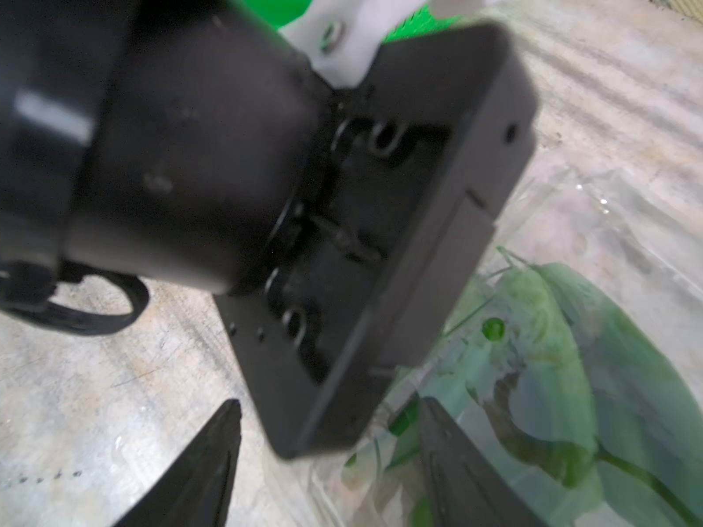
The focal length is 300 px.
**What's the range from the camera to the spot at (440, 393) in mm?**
154 mm

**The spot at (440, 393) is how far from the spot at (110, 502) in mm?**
167 mm

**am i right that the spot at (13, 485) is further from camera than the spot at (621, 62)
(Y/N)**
N

